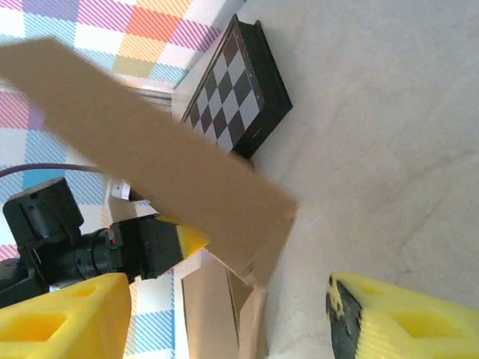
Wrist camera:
Operator: Tell me whether the jaws would still fall short of the cardboard seen at (130,151) once pushed 0.02 meters along their axis.
Robot: yes
Operator: Need the left-right offset of the cardboard seen at (130,151) wrt the fingertips.
Robot: left 0.033 meters
Operator: Using the camera on my hand, how far up or down is the cardboard seen at (130,151) from where I point?
Robot: up 0.022 meters
